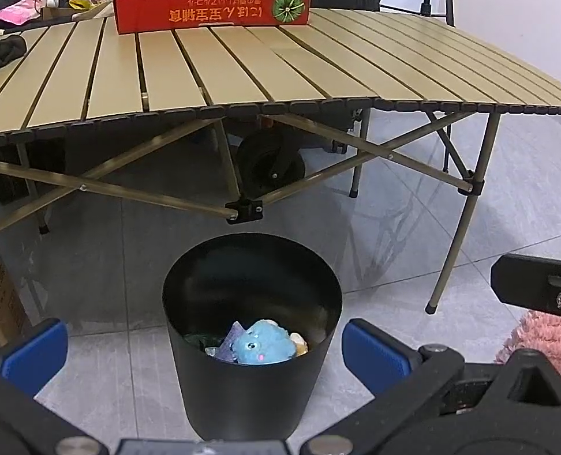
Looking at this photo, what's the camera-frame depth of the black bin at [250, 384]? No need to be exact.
Estimated at 18 inches.
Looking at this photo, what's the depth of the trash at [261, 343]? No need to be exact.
Estimated at 24 inches.
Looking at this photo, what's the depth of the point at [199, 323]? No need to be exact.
Estimated at 25 inches.
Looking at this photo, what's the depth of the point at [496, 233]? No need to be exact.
Estimated at 44 inches.
